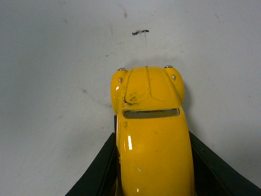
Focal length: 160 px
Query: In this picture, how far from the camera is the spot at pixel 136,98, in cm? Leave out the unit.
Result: 9.3
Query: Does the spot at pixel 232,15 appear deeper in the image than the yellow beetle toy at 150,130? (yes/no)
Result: yes
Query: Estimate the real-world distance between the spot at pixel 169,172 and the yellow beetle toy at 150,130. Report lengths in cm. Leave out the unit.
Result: 2.1
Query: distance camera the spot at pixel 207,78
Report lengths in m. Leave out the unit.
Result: 0.131
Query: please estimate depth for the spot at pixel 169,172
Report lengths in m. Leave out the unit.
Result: 0.074
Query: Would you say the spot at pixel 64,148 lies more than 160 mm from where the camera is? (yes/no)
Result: no
